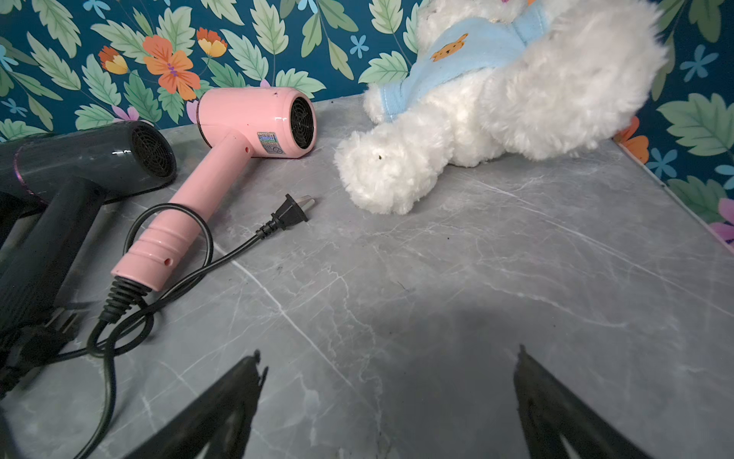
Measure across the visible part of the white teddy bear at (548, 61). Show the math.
Physical size ~ 23.4 cm
Edges: (374, 122), (656, 24)
Size in pixels = sqrt((656 - 374)**2 + (122 - 24)**2) = 299 px
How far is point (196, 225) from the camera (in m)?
0.23
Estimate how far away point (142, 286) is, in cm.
20.3
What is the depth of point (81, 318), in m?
0.22
